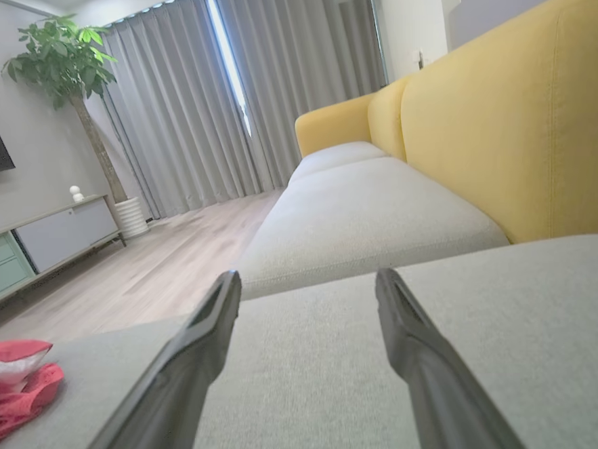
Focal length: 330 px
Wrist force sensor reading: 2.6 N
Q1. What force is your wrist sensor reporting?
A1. My wrist sensor is reporting 2.6 N.

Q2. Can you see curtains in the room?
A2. Yes, there are long grey curtains at the back of the room.

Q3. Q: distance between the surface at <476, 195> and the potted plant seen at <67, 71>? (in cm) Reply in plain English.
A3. 340 cm

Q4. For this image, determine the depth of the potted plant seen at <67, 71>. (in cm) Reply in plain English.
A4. That's 289 cm.

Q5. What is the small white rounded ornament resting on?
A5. It is resting on top of the low cabinet on the left.

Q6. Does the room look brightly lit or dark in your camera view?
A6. The room looks brightly lit.

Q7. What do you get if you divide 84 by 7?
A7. It's 12.

